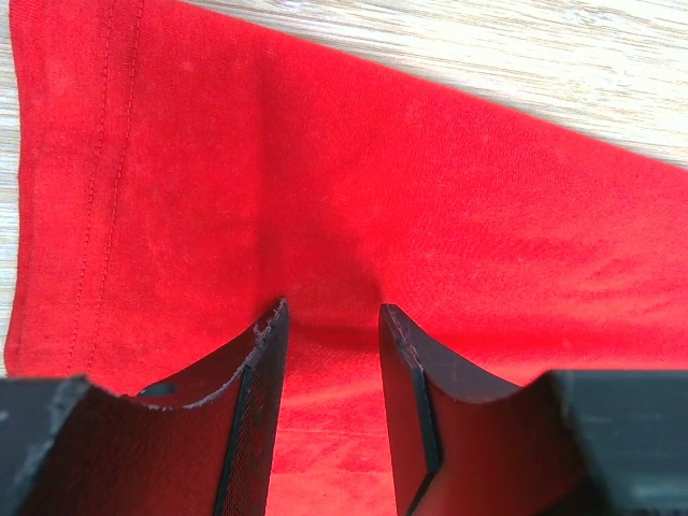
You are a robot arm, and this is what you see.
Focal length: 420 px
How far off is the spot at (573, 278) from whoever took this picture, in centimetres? 16.5 centimetres.
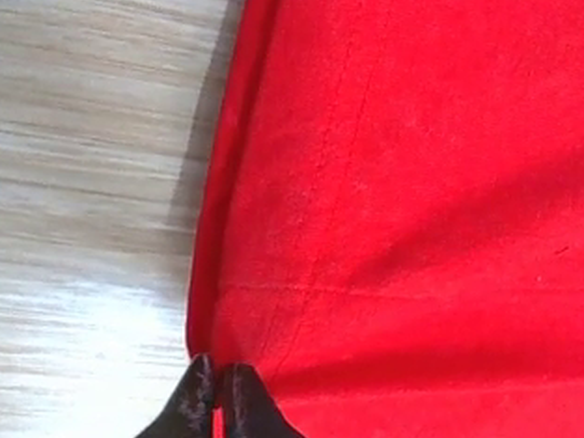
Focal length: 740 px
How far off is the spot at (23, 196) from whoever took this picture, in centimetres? 14.4 centimetres.
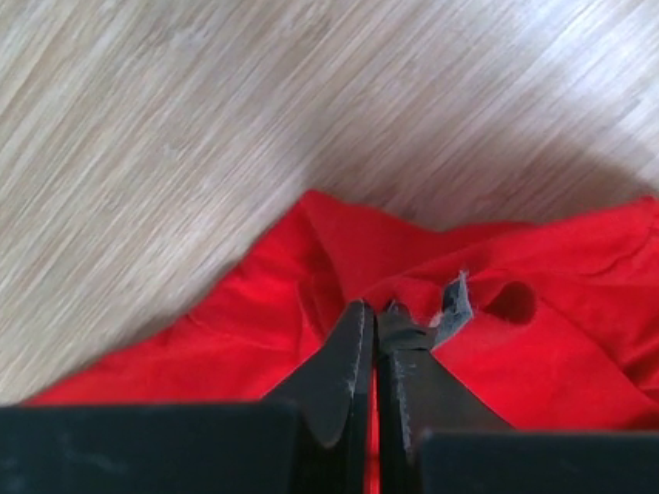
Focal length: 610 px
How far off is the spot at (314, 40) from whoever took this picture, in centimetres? 21.3 centimetres.
